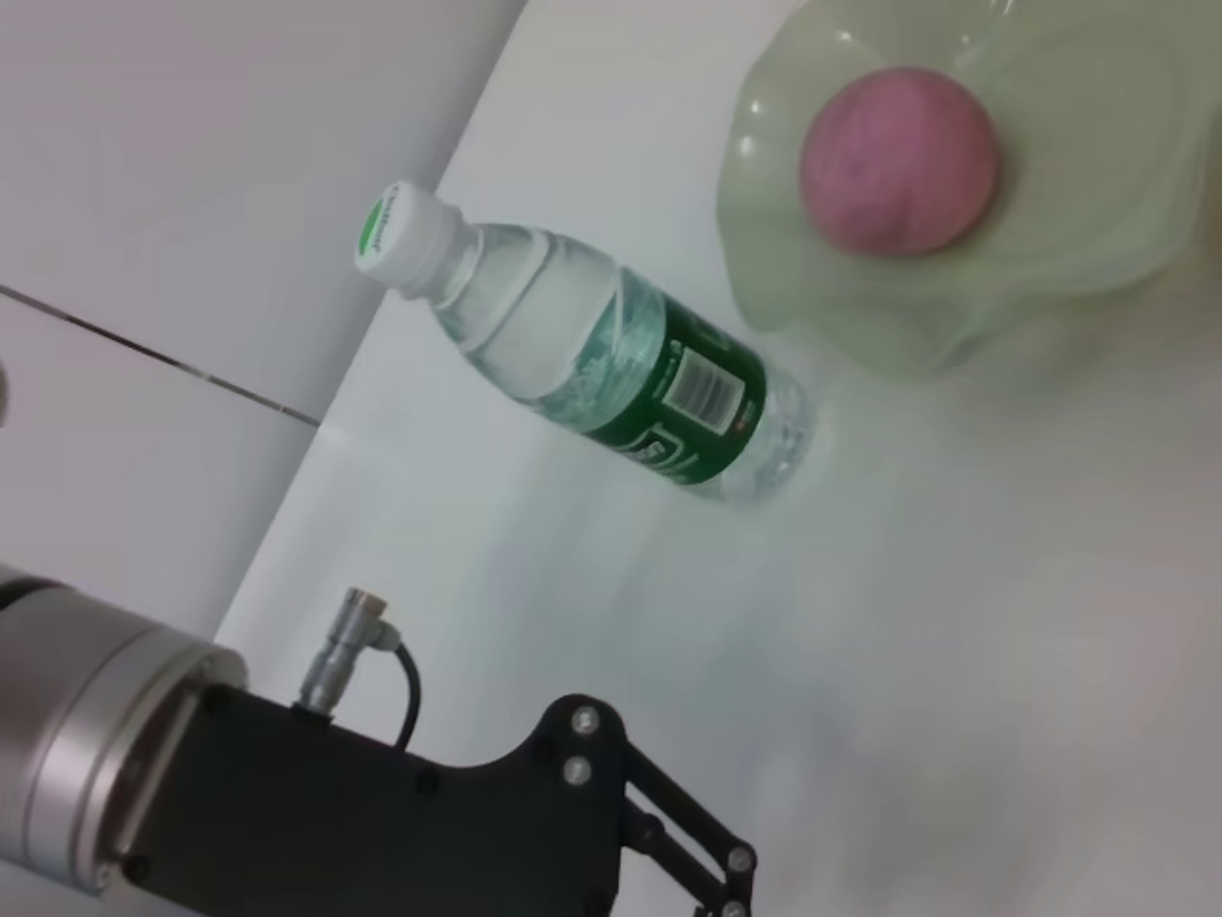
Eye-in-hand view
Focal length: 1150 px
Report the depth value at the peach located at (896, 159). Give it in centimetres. 38.5 centimetres.
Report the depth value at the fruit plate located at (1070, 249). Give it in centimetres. 38.1 centimetres.
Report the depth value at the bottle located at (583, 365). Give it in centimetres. 38.1 centimetres.
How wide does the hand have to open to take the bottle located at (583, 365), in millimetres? 57 millimetres.
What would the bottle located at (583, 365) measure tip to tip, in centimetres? 18.0 centimetres.
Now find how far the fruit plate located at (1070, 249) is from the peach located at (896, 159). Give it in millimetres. 64 millimetres.
